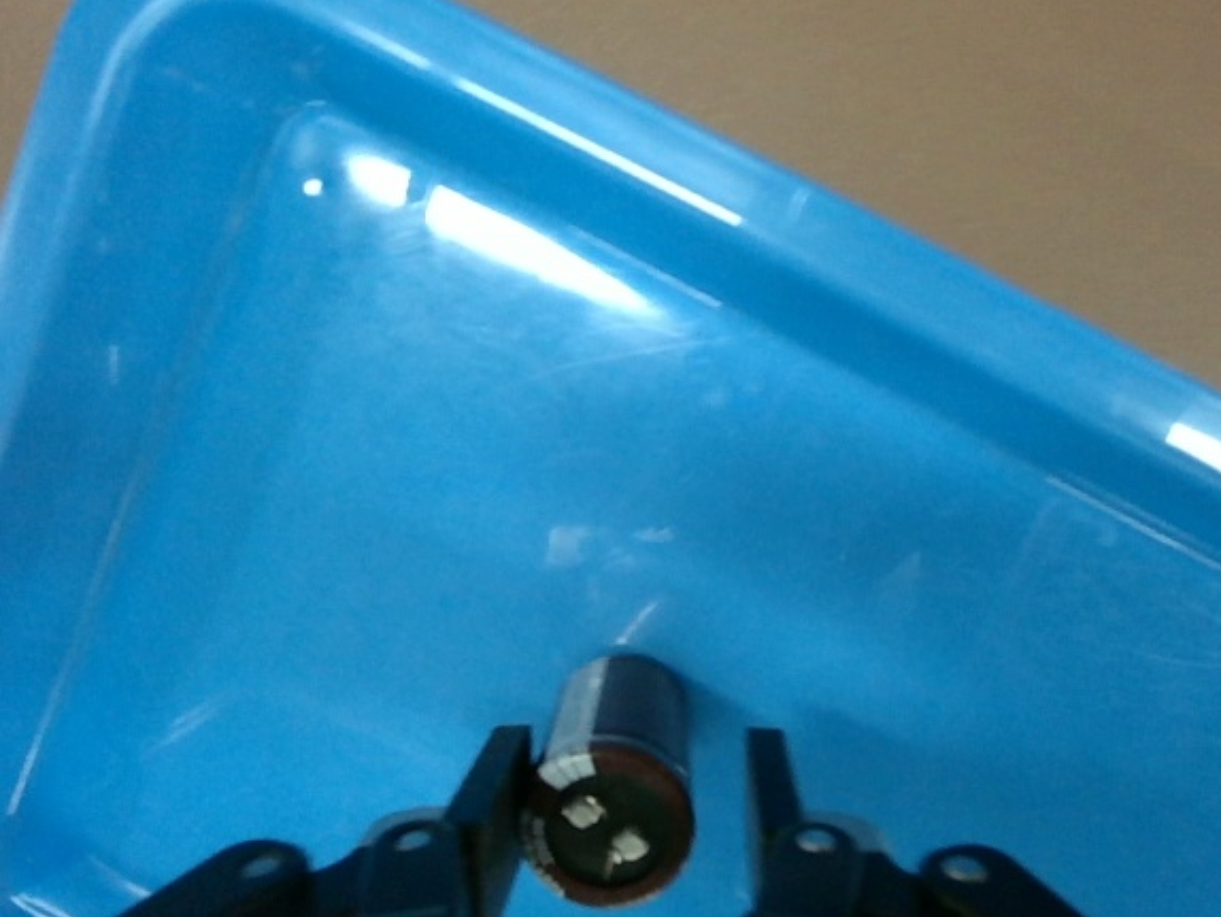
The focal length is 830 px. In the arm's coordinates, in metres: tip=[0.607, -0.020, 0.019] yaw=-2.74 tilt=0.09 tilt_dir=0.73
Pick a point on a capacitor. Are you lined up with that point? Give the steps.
Capacitor: pixel (615, 792)
Where the gripper would land: (635, 803)
Offset right in the image ≈ 0.001 m
Offset up in the image ≈ 0.016 m
Image right, in the arm's axes = (cos(yaw), sin(yaw)) = (cos(-2.74), sin(-2.74)) = (-0.920, -0.391)
Image up, in the arm's axes = (-sin(yaw), cos(yaw)) = (0.391, -0.920)
Move = offset right × image right + offset up × image up = 0.001 × (-0.920, -0.391) + 0.016 × (0.391, -0.920) = (0.005, -0.015) m
New position = tip + move = (0.607, -0.020) + (0.005, -0.015) = (0.612, -0.035) m
Distance to move = √(0.005² + (-0.015)²) = 0.016 m
Lined up (within 0.02 m)? 0.016 < 0.02, so yes
